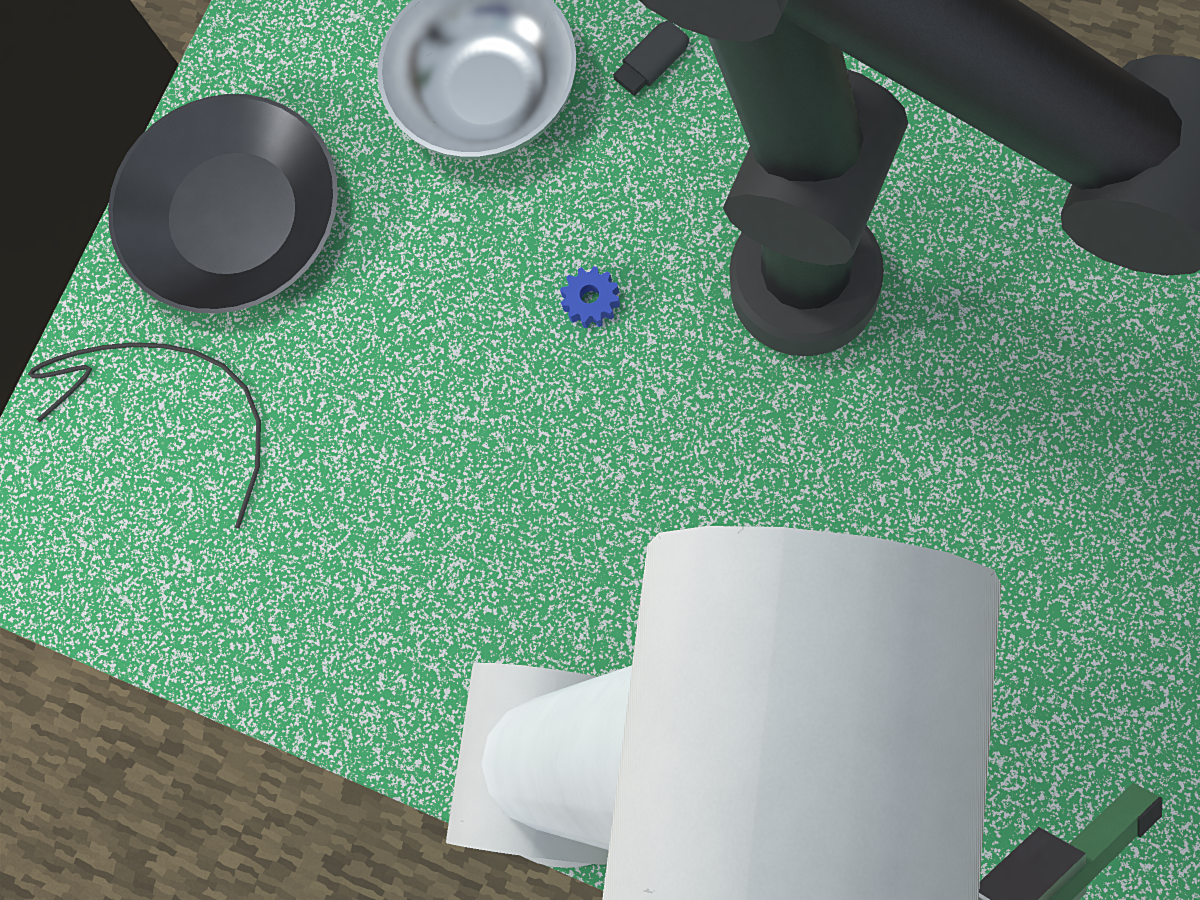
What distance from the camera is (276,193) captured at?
98.4 centimetres

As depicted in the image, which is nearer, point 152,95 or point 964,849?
point 964,849

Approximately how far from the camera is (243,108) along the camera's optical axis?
98.5 centimetres

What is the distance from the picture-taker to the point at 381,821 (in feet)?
5.96

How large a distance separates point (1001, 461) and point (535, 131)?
0.35 meters

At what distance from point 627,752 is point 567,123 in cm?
71.0

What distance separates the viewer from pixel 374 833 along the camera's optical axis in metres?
1.81

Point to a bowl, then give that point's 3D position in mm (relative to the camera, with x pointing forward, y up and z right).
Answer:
(476, 73), at (991, 247, -81)

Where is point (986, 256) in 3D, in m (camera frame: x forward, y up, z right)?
(0.930, 0.119, 0.238)

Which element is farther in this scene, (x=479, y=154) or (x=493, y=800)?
(x=479, y=154)

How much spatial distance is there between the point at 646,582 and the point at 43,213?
51.17 inches

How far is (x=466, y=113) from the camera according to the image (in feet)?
3.23

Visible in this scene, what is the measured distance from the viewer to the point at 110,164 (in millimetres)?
1564

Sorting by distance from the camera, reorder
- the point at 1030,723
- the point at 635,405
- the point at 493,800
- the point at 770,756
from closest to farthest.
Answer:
the point at 770,756, the point at 493,800, the point at 1030,723, the point at 635,405

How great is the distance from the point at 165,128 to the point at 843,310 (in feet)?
1.50

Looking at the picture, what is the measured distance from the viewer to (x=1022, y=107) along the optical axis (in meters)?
0.63

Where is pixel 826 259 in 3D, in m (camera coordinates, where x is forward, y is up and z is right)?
(0.772, 0.097, 0.116)

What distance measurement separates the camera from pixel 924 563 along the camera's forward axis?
0.31 metres
